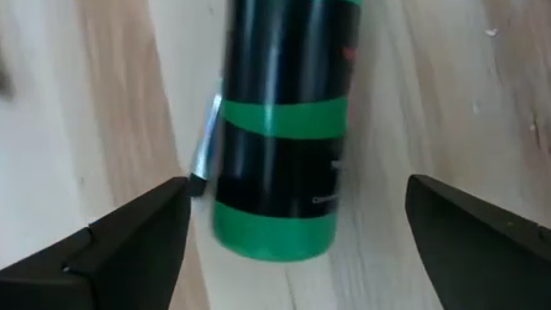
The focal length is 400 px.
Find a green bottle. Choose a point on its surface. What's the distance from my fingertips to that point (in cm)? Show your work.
Where the fingertips would meet: at (305, 196), depth ≈ 11.0 cm
Green bottle: at (286, 110), depth ≈ 9.3 cm
Ahead = object depth - fingertip depth = 9.3 - 11.0 = -1.7 cm
Right of the fingertips ≈ -0.6 cm
Down from the fingertips ≈ -2.3 cm
Distance = √(ahead² + right² + down²) = √((-1.7)² + (-0.6)² + (-2.3)²) = 2.9 cm
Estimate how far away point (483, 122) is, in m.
0.108
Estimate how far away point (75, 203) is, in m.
0.148
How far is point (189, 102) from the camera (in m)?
0.131
